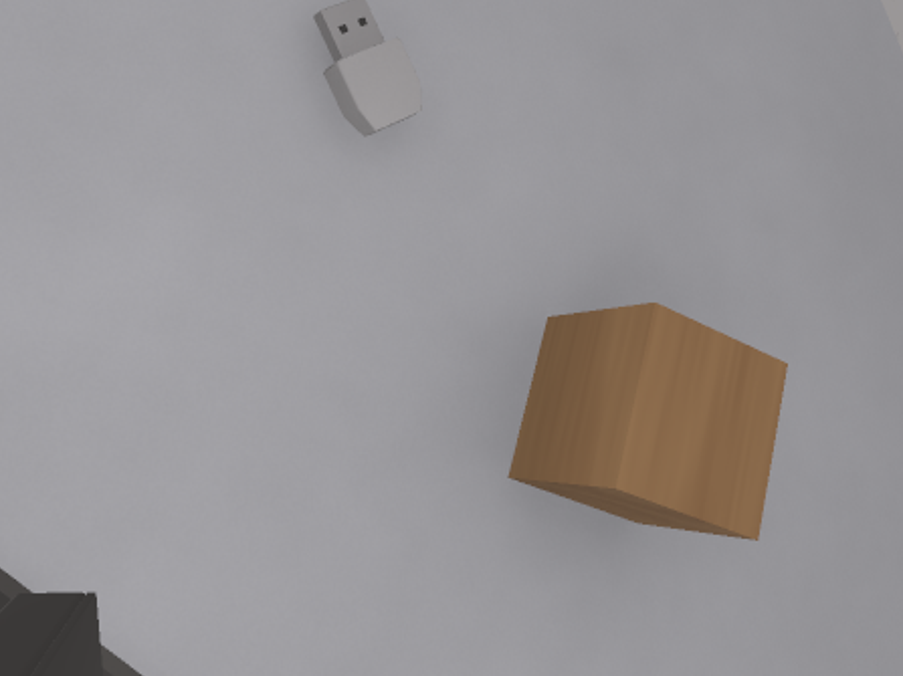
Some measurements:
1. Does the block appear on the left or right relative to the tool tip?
right
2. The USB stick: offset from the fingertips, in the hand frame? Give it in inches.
left 1.2, up 2.6 and forward 4.6
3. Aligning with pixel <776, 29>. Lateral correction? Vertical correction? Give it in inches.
right 3.4 and up 3.1
